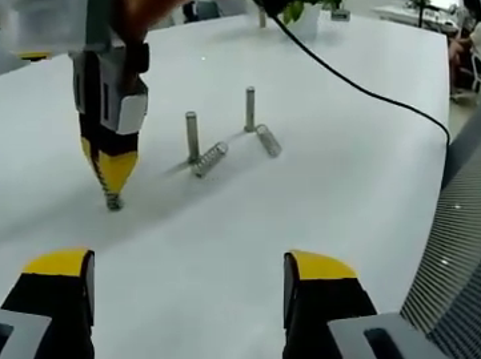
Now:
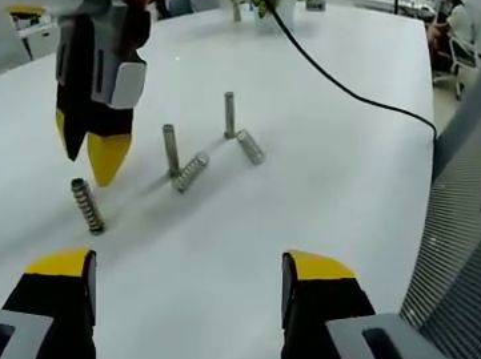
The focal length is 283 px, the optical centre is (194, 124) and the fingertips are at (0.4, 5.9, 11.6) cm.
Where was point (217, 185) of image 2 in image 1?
[235, 173]
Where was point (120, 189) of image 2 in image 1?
[139, 173]
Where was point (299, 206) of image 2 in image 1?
[311, 197]
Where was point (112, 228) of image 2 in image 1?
[128, 207]
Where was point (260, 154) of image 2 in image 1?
[277, 148]
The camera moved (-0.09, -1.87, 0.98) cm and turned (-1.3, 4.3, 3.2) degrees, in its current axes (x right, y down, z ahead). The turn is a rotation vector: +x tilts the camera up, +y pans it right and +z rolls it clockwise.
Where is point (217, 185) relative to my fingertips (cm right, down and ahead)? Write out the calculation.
In image 1: (235, 173)
Lens distortion: small
Without the rotation = (235, 173) rotated by (1.3, -4.3, -3.2) degrees = (216, 164)
Disparity in y = 164 − 185 = -21 px
Pixels from centre = 164 − 124 = 40 px
Depth = (focal length × move down − pixels from centre × move ahead) / disparity = (283 × (-1.87) − 40 × 0.98) / (-21) = (-529.21 − 39.2) / (-21) = -568.41 / (-21) = 27.1 cm
Right of the camera = (x − centre x) × depth / focal length = (217 − 194) × 27.1 / 283 = 2.2 cm
Down from the camera = (y − centre y) × depth / focal length = (185 − 124) × 27.1 / 283 = 5.8 cm
Offset = (right, down, depth) − fingertips = (2.2, 5.8, 27.1) − (0.4, 5.9, 11.6) = (1.8, -0.1, 15.5) cm
Between the fingers? no
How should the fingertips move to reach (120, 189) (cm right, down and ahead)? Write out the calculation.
In image 1: (139, 173)
Lens distortion: too large to triangulate
Estimated depth ≈ 28.6 cm
Right of the camera ≈ -7.8 cm
Down from the camera ≈ 6.9 cm
Offset = (right, down, depth) − fingertips = (-7.8, 6.9, 28.6) − (0.4, 5.9, 11.6) = (-8.2, 1.0, 17.0) cm
Between the fingers? no
